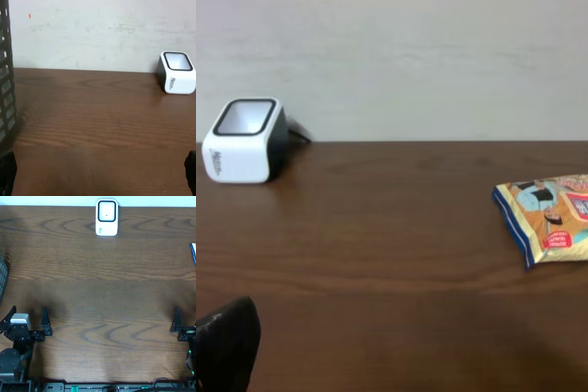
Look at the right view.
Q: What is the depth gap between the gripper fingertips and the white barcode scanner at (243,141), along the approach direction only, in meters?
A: 0.370 m
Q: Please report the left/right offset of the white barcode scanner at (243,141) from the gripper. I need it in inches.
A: 9.5 in left
